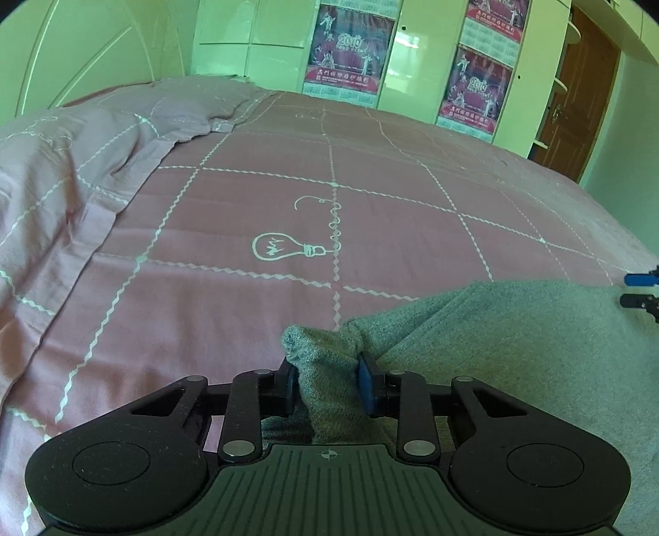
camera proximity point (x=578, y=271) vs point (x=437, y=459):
Point (x=437, y=459)
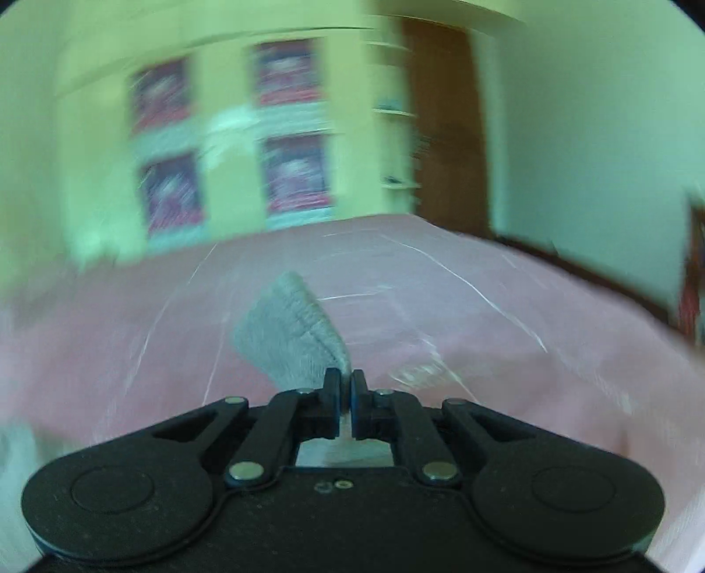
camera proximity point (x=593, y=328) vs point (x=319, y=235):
Point (x=593, y=328)
